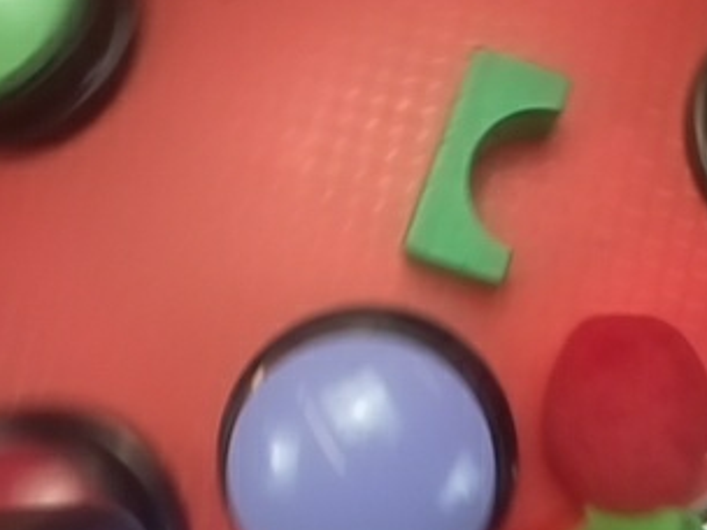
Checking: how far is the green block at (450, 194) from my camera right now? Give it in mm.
The depth is 218 mm.

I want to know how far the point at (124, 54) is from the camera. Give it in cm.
Its depth is about 25.9 cm.

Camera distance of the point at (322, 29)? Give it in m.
About 0.254 m from the camera.

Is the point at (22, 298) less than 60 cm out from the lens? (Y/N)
Y.

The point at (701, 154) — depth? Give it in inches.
Roughly 8.8 in.

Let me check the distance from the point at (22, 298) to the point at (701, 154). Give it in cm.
Roughly 21.6 cm in a straight line.

